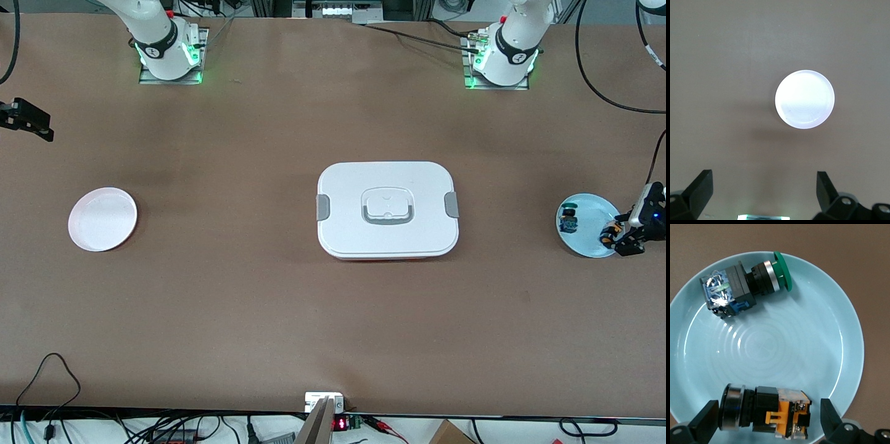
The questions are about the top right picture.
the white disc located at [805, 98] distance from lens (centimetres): 56.7
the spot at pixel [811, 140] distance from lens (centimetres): 60.0
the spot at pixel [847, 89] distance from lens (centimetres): 56.6
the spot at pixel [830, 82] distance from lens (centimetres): 56.1
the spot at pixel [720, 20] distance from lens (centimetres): 51.5
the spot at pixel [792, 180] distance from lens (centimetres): 62.9
